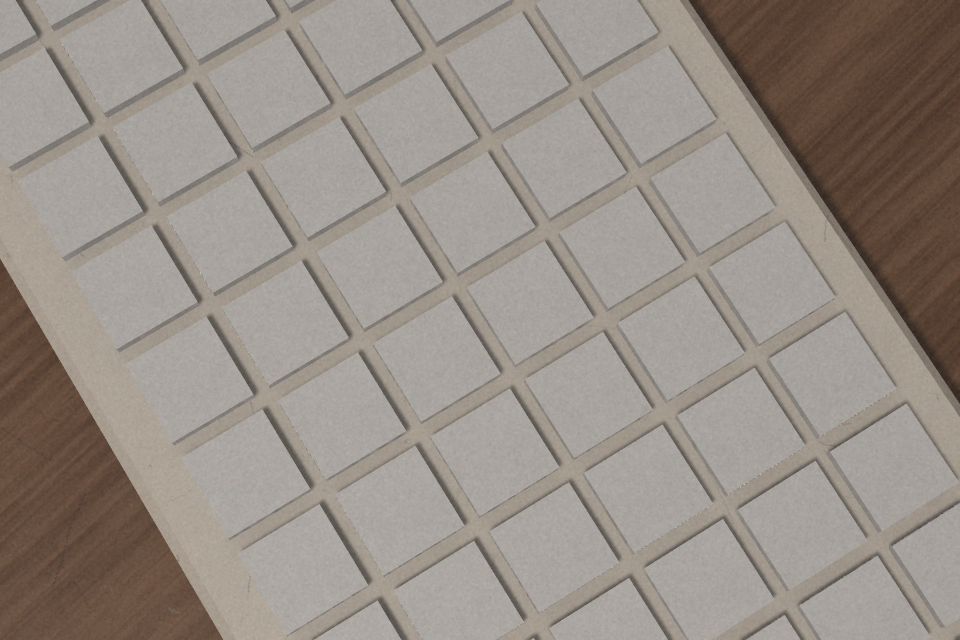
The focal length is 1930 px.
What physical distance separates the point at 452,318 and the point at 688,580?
2.37 inches

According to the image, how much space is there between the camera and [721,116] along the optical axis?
1.132ft

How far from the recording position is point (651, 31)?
13.58 inches

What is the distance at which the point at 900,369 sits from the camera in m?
0.336

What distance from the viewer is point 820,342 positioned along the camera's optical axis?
1.096 feet

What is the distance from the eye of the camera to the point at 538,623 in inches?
12.82

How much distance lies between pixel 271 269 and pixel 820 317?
0.097m

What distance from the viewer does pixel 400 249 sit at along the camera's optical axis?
0.335 m

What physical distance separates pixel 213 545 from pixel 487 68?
0.096 meters

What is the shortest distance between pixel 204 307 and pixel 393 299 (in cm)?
3.3

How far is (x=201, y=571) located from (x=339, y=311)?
1.99 inches

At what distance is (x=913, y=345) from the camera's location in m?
0.338

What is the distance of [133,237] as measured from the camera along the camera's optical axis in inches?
13.16

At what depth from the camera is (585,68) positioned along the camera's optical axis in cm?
34.3

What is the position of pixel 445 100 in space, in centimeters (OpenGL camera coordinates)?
(-0.6, 3.9, -34.1)

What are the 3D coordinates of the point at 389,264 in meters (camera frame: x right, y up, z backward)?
(-0.016, 0.010, -0.335)

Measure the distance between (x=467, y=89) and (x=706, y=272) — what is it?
0.053 metres

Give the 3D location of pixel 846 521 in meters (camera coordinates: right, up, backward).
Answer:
(0.062, -0.034, -0.328)
